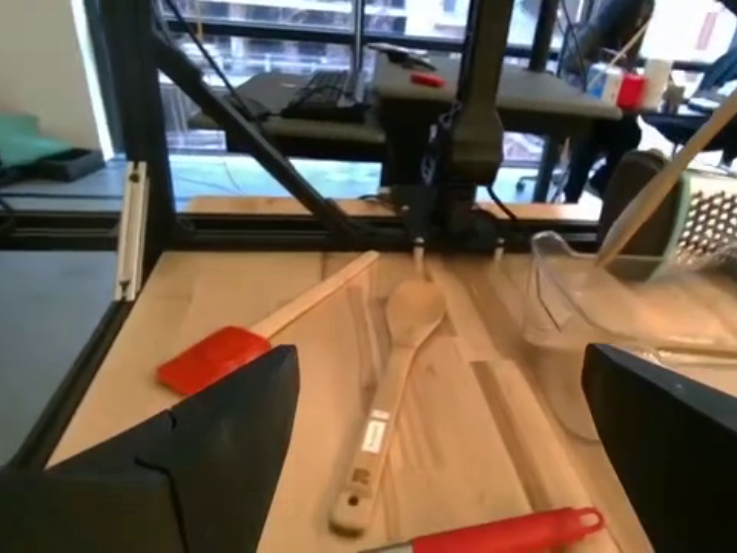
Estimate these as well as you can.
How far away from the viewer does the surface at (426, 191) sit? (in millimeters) about 776 mm
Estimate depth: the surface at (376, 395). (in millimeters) about 400 mm
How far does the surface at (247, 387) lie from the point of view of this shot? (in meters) about 0.08 m
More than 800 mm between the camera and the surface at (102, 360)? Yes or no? no
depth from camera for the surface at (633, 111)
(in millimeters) about 2163 mm
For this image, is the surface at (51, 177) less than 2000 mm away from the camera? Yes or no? no
